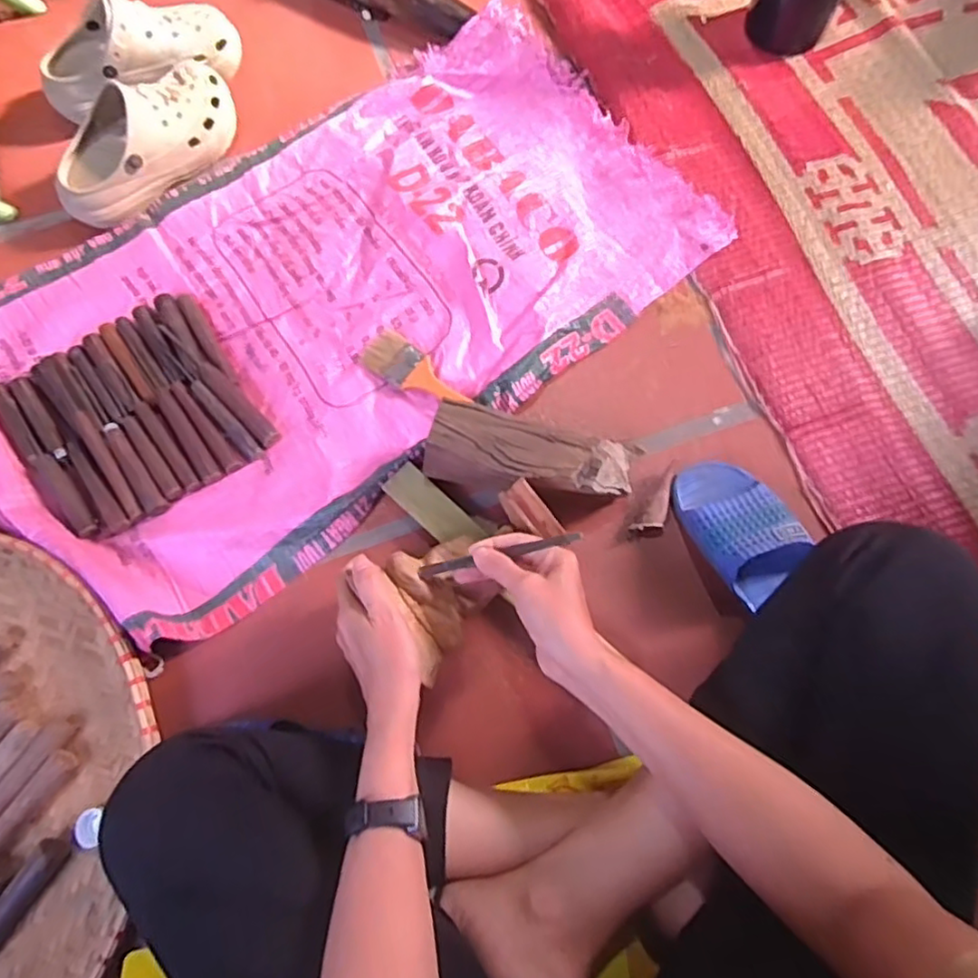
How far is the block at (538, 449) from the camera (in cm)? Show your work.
Edge pixels: (427, 435), (631, 492)
Real span ≈ 20.4 cm
Apparent span = √((631 − 427)² + (492 − 435)²) = 212 px
Focal length ≈ 650 px
Depth = focal length × real span ÷ apparent span = 650 × 20.4 ÷ 212 = 62.5 cm
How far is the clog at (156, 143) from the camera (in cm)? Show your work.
Edge pixels: (56, 194), (226, 82)
Real span ≈ 23.7 cm
Apparent span = √((226 − 56)² + (194 − 82)²) = 204 px
Depth = focal length × real span ÷ apparent span = 650 × 23.7 ÷ 204 = 75.5 cm
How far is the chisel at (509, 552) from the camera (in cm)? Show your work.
Edge pixels: (418, 574), (581, 536)
Real span ≈ 14.1 cm
Apparent span = √((581 − 418)² + (574 − 536)²) = 167 px
Depth = focal length × real span ÷ apparent span = 650 × 14.1 ÷ 167 = 54.9 cm
